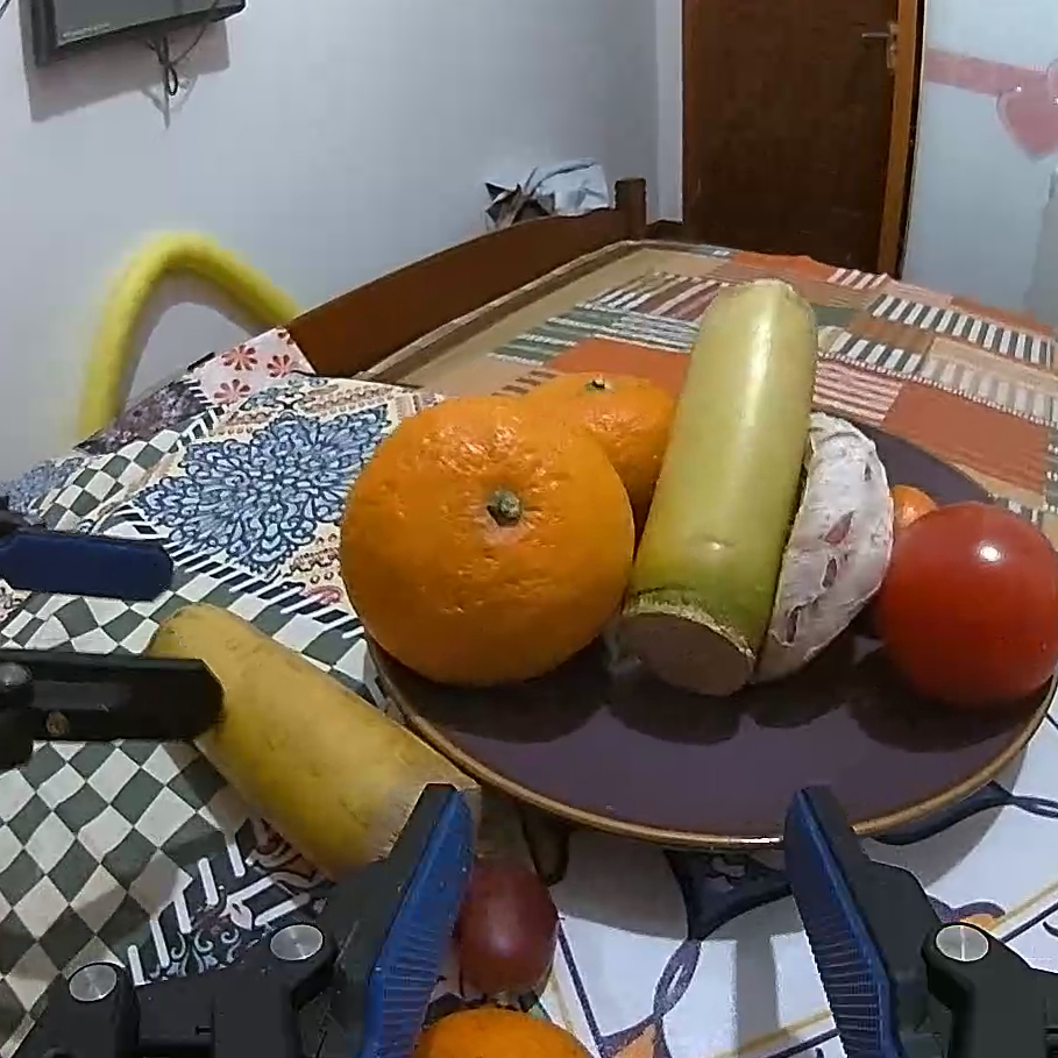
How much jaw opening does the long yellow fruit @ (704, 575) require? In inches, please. 1.3 in.
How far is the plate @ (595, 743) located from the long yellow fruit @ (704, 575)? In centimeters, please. 4.6 cm.
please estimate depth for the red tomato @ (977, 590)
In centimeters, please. 14.4 cm.
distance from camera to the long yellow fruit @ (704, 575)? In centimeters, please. 15.6 cm.
